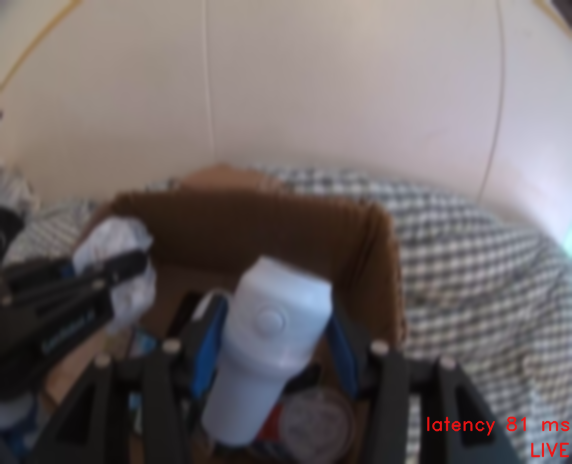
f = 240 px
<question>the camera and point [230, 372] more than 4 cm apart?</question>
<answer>yes</answer>
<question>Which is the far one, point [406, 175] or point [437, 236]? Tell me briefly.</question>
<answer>Point [406, 175] is the farther one.</answer>
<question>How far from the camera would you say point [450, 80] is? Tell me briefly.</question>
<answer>Estimated at 20.2 cm.</answer>
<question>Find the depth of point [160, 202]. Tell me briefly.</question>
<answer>Depth: 19.9 cm.</answer>
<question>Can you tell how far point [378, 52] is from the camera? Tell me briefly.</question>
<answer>Roughly 20.7 cm.</answer>
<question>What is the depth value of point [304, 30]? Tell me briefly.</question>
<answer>Approximately 20.6 cm.</answer>
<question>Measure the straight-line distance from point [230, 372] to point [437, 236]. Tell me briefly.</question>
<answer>Roughly 24.4 cm.</answer>
